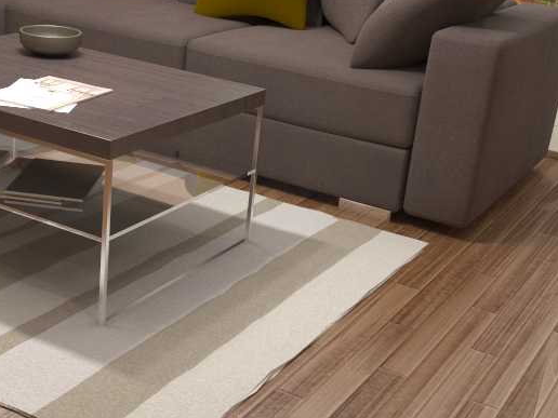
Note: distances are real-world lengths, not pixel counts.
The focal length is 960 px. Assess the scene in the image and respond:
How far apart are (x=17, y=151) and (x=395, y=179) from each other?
1.41 metres

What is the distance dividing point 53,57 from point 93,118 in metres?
0.76

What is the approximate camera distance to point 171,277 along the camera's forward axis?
3.06 metres

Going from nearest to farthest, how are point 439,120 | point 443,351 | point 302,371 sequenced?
point 302,371
point 443,351
point 439,120

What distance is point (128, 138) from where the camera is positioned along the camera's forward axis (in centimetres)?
257

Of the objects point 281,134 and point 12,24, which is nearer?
point 281,134

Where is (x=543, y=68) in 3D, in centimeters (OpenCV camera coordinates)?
(108, -58, 404)

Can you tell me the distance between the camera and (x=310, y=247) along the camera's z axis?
3413mm

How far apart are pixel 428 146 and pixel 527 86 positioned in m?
0.56

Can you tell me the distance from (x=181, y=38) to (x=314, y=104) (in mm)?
667

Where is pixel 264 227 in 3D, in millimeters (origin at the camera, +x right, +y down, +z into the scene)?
(-55, 68, 3556)

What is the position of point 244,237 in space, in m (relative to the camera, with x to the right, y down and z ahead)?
(-0.12, 0.10, 3.40)

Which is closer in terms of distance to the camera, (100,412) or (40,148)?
(100,412)

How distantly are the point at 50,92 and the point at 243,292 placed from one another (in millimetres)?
858

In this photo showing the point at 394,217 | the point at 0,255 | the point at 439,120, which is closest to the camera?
the point at 0,255

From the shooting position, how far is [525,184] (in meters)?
4.42

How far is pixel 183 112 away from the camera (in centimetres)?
283

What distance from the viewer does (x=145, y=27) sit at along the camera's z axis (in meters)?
4.08

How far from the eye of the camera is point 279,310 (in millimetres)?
2912

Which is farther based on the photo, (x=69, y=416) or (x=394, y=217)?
(x=394, y=217)

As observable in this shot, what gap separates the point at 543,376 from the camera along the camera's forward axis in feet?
8.99

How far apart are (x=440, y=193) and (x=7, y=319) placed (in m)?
1.70

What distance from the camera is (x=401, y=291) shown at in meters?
3.17
